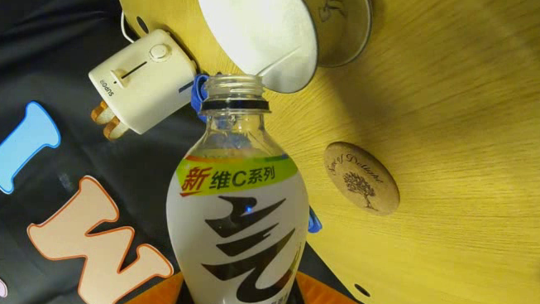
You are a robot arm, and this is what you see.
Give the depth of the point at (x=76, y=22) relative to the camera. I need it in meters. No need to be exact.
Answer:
0.58 m.
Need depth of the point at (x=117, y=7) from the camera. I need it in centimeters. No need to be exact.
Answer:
64 cm.
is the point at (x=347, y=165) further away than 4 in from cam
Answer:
Yes.
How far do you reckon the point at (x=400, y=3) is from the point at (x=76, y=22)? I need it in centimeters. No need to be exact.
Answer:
91 cm.
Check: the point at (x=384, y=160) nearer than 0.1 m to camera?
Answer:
No.
